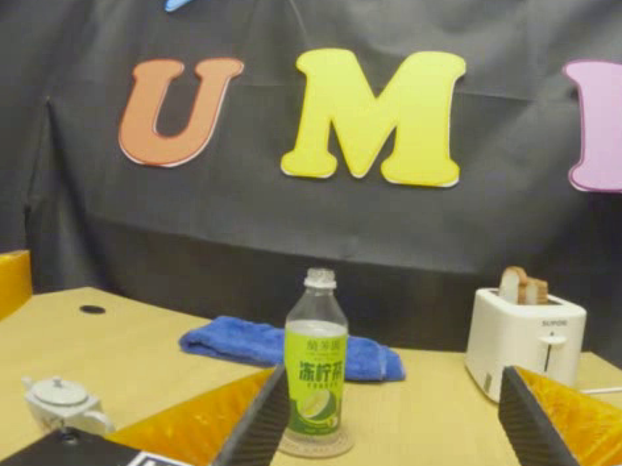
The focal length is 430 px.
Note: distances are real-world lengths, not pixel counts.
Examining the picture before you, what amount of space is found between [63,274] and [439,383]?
87.5 centimetres

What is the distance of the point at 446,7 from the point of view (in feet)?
2.454

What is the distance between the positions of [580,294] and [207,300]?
2.382ft

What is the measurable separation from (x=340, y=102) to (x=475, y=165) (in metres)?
0.292

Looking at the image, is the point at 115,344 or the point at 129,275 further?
the point at 129,275

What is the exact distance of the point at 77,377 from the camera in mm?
446

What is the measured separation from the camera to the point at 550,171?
68.2 cm

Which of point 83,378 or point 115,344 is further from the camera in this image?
point 115,344

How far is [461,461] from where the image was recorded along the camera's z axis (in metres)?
0.347

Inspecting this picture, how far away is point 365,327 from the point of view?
2.574 ft

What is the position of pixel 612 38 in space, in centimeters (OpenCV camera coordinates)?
(57.5, -44.5, 62.4)

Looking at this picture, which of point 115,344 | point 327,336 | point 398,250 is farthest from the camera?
point 398,250

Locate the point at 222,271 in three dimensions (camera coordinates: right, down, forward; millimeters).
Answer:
(-181, 87, 862)

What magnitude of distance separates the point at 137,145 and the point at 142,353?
553mm

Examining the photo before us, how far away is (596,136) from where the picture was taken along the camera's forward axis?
2.118 ft

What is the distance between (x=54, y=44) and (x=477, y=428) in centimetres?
134.5

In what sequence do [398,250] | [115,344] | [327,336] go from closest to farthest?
[327,336] → [115,344] → [398,250]

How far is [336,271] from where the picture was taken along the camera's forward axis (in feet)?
2.620

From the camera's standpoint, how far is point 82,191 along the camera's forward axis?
939 millimetres

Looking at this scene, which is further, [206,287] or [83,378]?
[206,287]

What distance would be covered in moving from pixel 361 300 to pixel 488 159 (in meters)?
0.373

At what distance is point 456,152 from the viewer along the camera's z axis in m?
0.740

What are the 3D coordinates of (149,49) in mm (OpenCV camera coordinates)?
(-421, -500, 934)
